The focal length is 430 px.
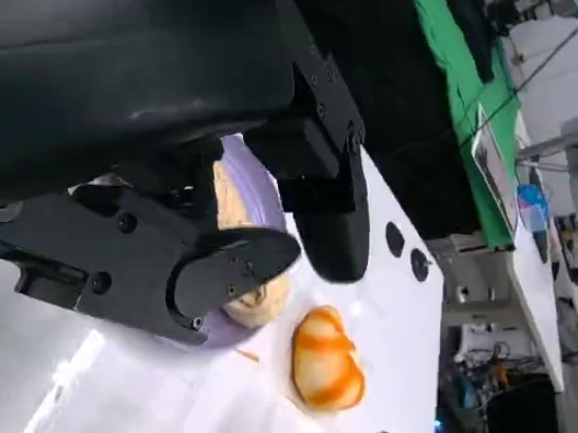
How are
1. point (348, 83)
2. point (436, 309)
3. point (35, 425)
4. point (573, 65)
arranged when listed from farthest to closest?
1. point (573, 65)
2. point (348, 83)
3. point (436, 309)
4. point (35, 425)

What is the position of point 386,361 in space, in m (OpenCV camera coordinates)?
(0.127, 0.189, 0.555)

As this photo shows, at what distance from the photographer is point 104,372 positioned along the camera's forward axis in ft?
0.914

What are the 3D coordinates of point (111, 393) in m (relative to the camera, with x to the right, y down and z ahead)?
(-0.114, 0.114, 0.279)

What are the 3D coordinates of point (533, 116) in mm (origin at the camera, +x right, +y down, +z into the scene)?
(964, -397, 1661)

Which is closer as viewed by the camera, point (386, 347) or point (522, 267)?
point (386, 347)

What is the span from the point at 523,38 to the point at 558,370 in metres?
1.168

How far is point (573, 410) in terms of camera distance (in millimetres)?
1705

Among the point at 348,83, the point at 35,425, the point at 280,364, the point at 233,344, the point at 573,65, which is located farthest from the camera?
the point at 573,65

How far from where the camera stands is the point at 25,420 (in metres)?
0.239

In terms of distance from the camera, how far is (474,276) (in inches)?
79.49

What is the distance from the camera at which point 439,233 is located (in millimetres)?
1006

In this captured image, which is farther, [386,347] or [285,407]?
[386,347]

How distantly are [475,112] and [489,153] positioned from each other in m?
0.093

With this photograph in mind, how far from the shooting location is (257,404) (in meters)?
0.370

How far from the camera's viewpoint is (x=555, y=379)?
101.9cm

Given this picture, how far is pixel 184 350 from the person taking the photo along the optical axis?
32.6 cm

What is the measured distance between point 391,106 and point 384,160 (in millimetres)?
124

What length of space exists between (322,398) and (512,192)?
31.08 inches

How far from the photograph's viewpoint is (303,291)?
0.459 m

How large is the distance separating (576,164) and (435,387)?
90.7 cm

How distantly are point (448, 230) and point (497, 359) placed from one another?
40.91 inches

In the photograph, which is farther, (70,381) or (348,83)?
(348,83)
